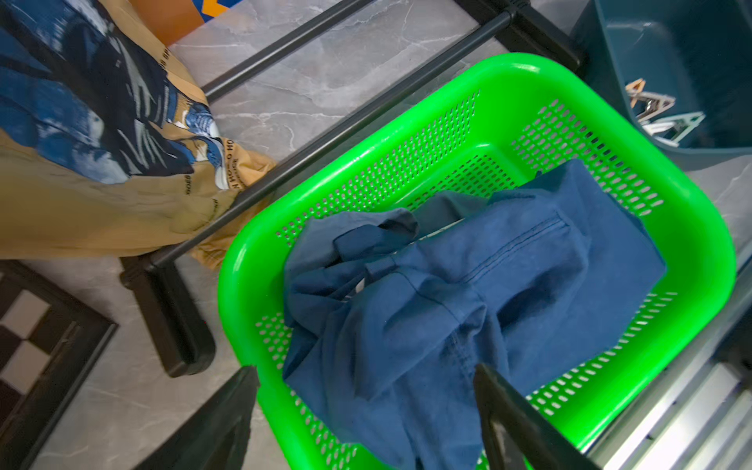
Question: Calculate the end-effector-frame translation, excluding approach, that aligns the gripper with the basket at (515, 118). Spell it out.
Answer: Seventeen centimetres right; six centimetres up

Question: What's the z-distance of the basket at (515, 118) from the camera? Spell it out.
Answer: Thirty centimetres

